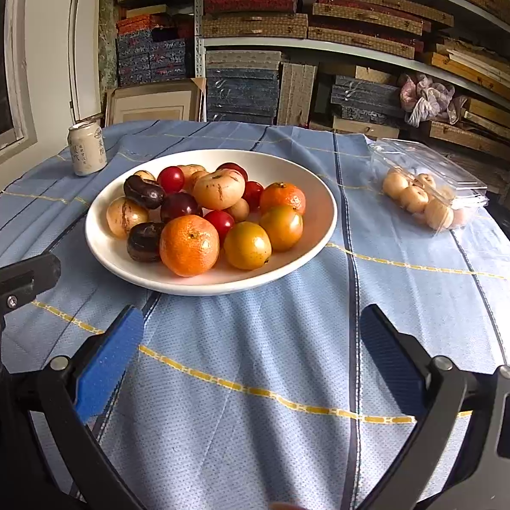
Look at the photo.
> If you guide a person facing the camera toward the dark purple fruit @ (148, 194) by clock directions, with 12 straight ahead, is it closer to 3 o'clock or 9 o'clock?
3 o'clock
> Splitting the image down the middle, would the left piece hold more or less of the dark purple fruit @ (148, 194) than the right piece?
more
